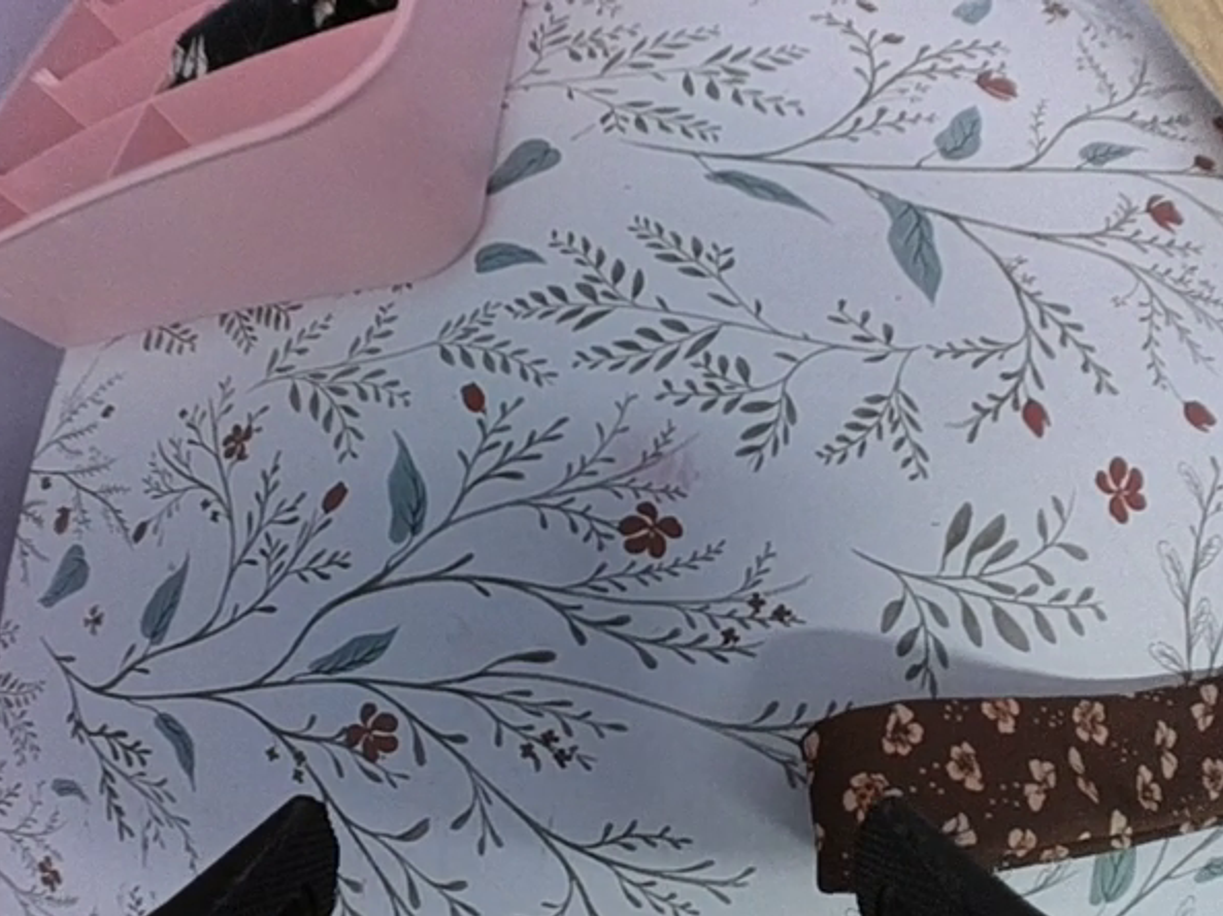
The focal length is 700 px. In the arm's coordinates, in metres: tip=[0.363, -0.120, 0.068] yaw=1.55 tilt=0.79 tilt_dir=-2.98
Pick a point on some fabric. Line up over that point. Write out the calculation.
Fabric: pixel (1023, 778)
Where the gripper would land: (648, 794)
Offset right in the image ≈ 0.084 m
Offset up in the image ≈ -0.001 m
Image right, in the arm's axes = (cos(yaw), sin(yaw)) = (cos(1.55), sin(1.55)) = (0.021, 1.000)
Image up, in the arm's axes = (-sin(yaw), cos(yaw)) = (-1.000, 0.021)
Move = offset right · image right + offset up · image up = 0.084 · (0.021, 1.000) + (-0.001) · (-1.000, 0.021) = (0.003, 0.084) m
New position = tip + move = (0.363, -0.120) + (0.003, 0.084) = (0.366, -0.036) m
Distance to move = √(0.003² + 0.084²) = 0.084 m
Lined up to begin with (within 0.02 m)? 0.084 ≥ 0.02, so no
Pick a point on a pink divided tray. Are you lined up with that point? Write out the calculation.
Pink divided tray: pixel (116, 205)
Where the gripper would land: (648, 794)
Offset right in the image ≈ -0.133 m
Offset up in the image ≈ 0.143 m
Image right, in the arm's axes = (cos(yaw), sin(yaw)) = (cos(1.55), sin(1.55)) = (0.021, 1.000)
Image up, in the arm's axes = (-sin(yaw), cos(yaw)) = (-1.000, 0.021)
Move = offset right · image right + offset up · image up = -0.133 · (0.021, 1.000) + 0.143 · (-1.000, 0.021) = (-0.146, -0.130) m
New position = tip + move = (0.363, -0.120) + (-0.146, -0.130) = (0.217, -0.250) m
Distance to move = √((-0.146)² + (-0.130)²) = 0.195 m
Lined up (within 0.02 m)? 0.195 ≥ 0.02, so no
